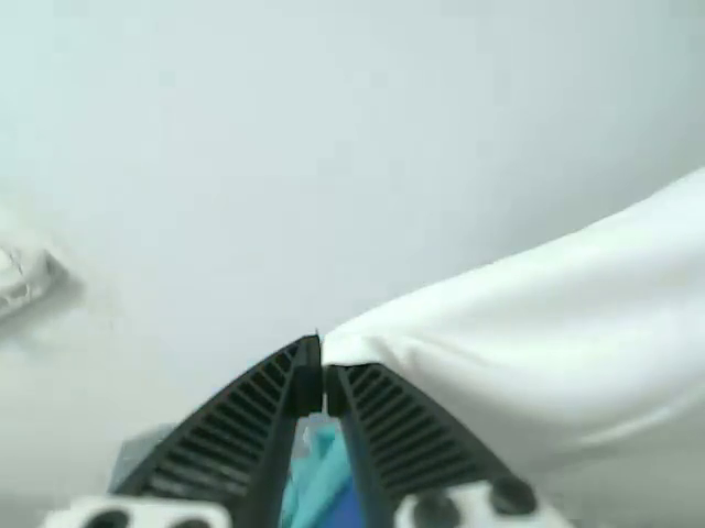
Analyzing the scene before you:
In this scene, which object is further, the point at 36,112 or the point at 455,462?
the point at 36,112

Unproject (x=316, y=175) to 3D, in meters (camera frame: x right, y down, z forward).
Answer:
(-0.033, -0.088, 0.487)

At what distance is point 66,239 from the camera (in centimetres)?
49.5

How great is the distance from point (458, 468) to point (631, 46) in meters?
0.493

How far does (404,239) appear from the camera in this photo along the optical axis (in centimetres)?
53.2

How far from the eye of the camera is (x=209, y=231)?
506mm

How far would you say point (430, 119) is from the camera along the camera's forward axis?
0.471 meters

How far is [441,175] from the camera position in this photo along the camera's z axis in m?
0.499

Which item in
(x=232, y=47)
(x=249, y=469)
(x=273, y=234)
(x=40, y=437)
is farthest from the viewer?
(x=40, y=437)

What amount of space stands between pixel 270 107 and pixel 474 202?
8.90 inches

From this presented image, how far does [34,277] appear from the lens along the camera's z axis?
0.493 meters

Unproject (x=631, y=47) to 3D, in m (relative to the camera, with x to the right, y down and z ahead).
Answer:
(0.255, -0.197, 0.451)

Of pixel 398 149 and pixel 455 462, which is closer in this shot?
pixel 455 462

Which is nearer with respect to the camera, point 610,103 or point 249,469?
point 249,469

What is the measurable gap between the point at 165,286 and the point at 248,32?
0.882 ft

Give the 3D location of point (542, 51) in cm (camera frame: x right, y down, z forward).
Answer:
(17.2, -19.2, 44.8)

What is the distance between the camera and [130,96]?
43.9 centimetres

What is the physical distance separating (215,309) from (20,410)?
0.272 m

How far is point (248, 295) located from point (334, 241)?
11.5cm

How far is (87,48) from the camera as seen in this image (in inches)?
16.51

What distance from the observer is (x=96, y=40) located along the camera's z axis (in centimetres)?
41.7

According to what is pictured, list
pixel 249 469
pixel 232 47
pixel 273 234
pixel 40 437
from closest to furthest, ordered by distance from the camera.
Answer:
pixel 249 469
pixel 232 47
pixel 273 234
pixel 40 437

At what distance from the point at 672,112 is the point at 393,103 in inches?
10.81
